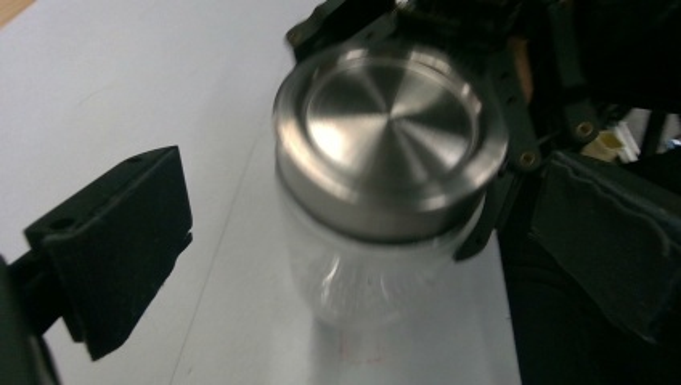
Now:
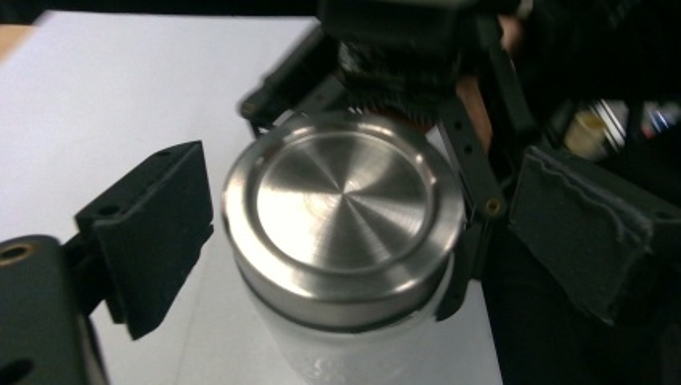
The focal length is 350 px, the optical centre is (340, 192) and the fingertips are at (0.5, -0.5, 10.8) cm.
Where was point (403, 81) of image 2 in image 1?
[458, 24]
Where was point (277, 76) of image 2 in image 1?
[327, 6]
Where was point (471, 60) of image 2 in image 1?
[526, 15]
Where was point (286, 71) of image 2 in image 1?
[337, 1]
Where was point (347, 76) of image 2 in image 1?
[400, 13]
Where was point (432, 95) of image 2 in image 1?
[484, 43]
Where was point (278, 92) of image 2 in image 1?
[327, 25]
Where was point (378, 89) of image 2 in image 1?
[429, 32]
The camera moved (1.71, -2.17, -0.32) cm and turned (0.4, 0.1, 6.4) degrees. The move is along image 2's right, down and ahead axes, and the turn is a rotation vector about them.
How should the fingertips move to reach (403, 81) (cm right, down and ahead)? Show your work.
Same point in image 1: (458, 24)
Lens distortion: small
With the camera's turn undone = (458, 24) rotated by (-0.4, -0.1, -6.4) degrees = (438, 15)
Shift in y = 15 − 81 = -66 px
Pixels from centre = 15 − 192 = -177 px
Depth = (focal length × move down − pixels from centre × move ahead) ÷ shift = (350 × (-2.17) − (-177) × (-0.32)) ÷ (-66) = (-759.5 − 56.64) ÷ (-66) = -816.14 ÷ (-66) = 12.4 cm
Right of the camera = (x − centre x) × depth ÷ focal length = (403 − 340) × 12.4 ÷ 350 = 2.2 cm
Down from the camera = (y − centre y) × depth ÷ focal length = (81 − 192) × 12.4 ÷ 350 = -3.9 cm
From the fingertips = (right, down, depth) − fingertips = (2.2, -3.9, 12.4) − (0.5, -0.5, 10.8) = (1.7, -3.4, 1.6) cm
Between the fingers? no
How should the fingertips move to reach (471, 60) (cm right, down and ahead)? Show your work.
Same point in image 1: (526, 15)
Lens distortion: small
With the camera's turn undone = (526, 15) rotated by (-0.4, -0.1, -6.4) degrees = (504, -1)
Shift in y = -1 − 60 = -61 px
Pixels from centre = -1 − 192 = -193 px
Depth = (focal length × move down − pixels from centre × move ahead) ÷ shift = (350 × (-2.17) − (-193) × (-0.32)) ÷ (-61) = (-759.5 − 61.76) ÷ (-61) = -821.26 ÷ (-61) = 13.5 cm
Right of the camera = (x − centre x) × depth ÷ focal length = (471 − 340) × 13.5 ÷ 350 = 5.1 cm
Down from the camera = (y − centre y) × depth ÷ focal length = (60 − 192) × 13.5 ÷ 350 = -5.1 cm
From the fingertips = (right, down, depth) − fingertips = (5.1, -5.1, 13.5) − (0.5, -0.5, 10.8) = (4.6, -4.6, 2.7) cm
Between the fingers? no
